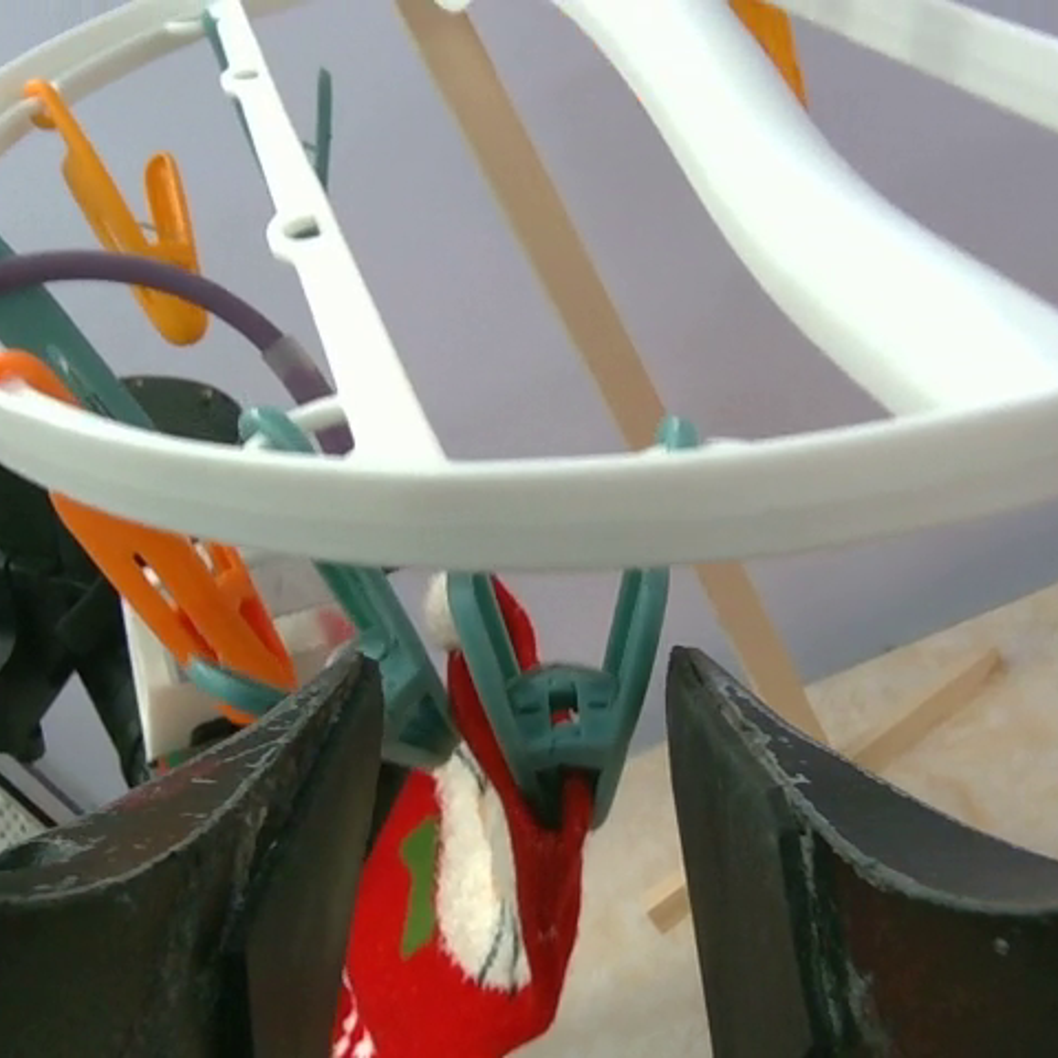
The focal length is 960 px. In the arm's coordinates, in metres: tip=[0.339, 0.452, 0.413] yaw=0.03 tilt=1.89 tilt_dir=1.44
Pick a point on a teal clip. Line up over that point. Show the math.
Teal clip: at (567, 730)
Going straight down, the gripper lands at: (524, 666)
Offset right in the picture ≈ 0.003 m
Offset up in the picture ≈ -0.008 m
Picture right, in the arm's axes = (cos(yaw), sin(yaw)) = (cos(0.03), sin(0.03)) = (1.000, 0.030)
Picture up, in the arm's axes = (-sin(yaw), cos(yaw)) = (-0.030, 1.000)
Move = offset right × picture right + offset up × picture up = 0.003 × (1.000, 0.030) + (-0.008) × (-0.030, 1.000) = (0.003, -0.008) m
Goal = tip + move = (0.339, 0.452) + (0.003, -0.008) = (0.342, 0.444) m
Length of the move = √(0.003² + (-0.008)²) = 0.009 m
Lined up to begin with (within 0.02 m)? 0.009 < 0.02, so yes
